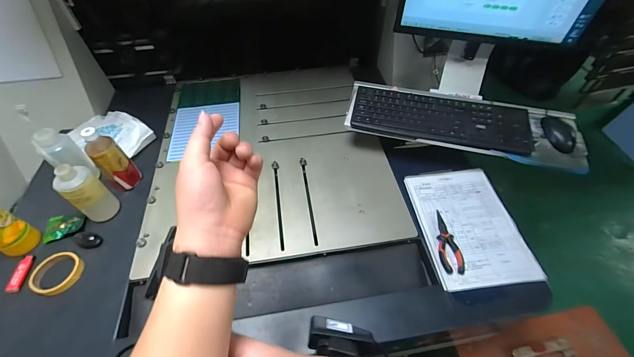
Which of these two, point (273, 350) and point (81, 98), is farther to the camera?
point (81, 98)

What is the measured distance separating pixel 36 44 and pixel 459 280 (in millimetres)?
1288

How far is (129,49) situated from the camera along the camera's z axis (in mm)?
1098

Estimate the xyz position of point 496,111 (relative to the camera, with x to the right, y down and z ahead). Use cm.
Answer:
(46.9, -17.4, 76.4)

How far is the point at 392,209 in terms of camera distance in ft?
2.436

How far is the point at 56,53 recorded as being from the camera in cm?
86.0

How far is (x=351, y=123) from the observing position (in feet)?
2.558

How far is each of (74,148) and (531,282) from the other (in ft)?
3.643

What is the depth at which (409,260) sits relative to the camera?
2.250ft

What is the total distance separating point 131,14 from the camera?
103.7cm

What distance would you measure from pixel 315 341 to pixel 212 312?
0.422ft

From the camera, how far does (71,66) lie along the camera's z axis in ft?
2.905

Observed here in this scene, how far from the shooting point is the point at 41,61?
864 millimetres

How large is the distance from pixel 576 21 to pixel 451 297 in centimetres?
69.4

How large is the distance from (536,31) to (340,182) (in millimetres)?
603

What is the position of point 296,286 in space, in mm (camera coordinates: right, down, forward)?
(-46, 240, 653)

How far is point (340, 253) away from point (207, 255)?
0.469m

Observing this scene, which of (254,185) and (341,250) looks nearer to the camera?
(254,185)

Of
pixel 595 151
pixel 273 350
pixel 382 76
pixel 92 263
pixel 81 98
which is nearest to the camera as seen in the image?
pixel 273 350

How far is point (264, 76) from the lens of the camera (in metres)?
1.097

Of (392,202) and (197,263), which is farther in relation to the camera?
(392,202)

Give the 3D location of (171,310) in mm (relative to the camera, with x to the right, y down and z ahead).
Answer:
(-116, 105, 233)

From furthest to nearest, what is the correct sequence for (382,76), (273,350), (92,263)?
(382,76), (92,263), (273,350)
